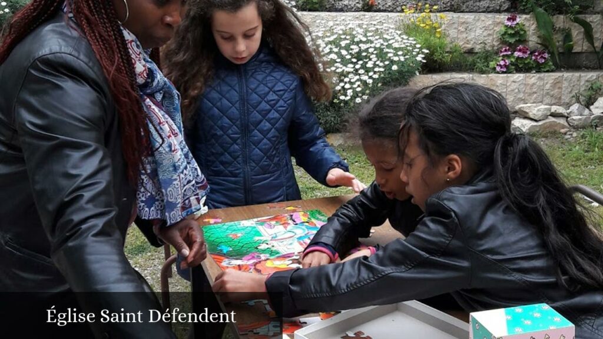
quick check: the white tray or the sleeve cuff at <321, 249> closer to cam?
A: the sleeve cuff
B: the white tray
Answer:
B
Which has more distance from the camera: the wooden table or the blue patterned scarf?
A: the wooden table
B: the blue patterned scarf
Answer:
A
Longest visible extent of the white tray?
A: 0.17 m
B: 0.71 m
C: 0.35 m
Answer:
C
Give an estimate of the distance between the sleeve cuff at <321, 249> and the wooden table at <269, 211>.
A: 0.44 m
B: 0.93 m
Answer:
A
